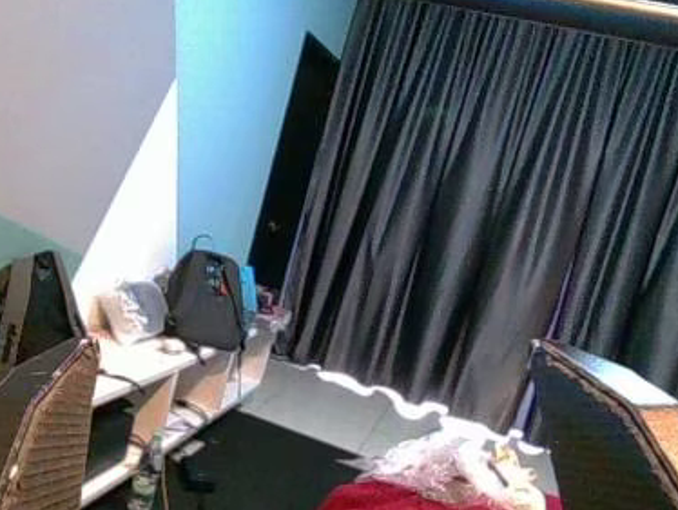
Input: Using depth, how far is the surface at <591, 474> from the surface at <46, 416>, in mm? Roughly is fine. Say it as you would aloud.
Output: sixty-eight millimetres
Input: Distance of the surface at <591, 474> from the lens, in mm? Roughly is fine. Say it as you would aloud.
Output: ninety-seven millimetres
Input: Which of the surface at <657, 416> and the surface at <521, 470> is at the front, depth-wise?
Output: the surface at <657, 416>
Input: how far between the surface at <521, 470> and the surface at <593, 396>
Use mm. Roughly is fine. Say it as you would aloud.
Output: one thousand seven hundred seventy-seven millimetres
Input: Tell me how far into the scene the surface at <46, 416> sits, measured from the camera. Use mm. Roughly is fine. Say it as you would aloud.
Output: eighty-five millimetres
